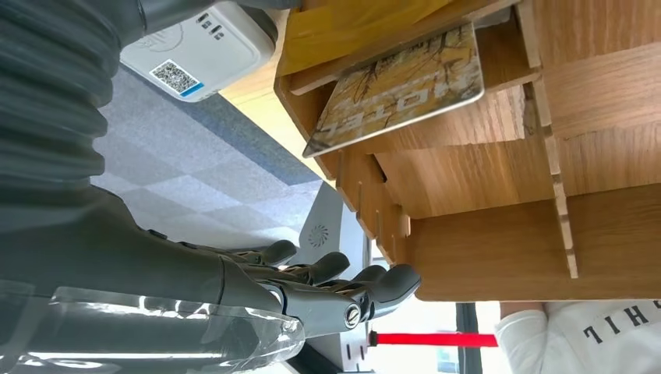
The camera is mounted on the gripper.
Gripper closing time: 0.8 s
When you look at this picture and think about how far things are from the camera, which would you say is nearer, point (430,49) or point (620,68)?
point (430,49)

Does point (588,172) lie beyond 32 cm of the camera?
nope

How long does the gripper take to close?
The gripper takes 0.8 s to close.

Which one is more in the foreground, point (137,192) or the patterned hotel key card at (397,86)?
the patterned hotel key card at (397,86)

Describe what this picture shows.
A dark robotic hand reaches beside a wooden rack with compartments, one of which holds a patterned card, with a white device, a grey tiled floor and a person in a white shirt also in view.

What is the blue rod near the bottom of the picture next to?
The rod is red, beside the white shirt.

Measure the patterned hotel key card at (397,86) to point (138,54), straight line. No need to be exact.
16 cm

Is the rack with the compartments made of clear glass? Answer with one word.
No

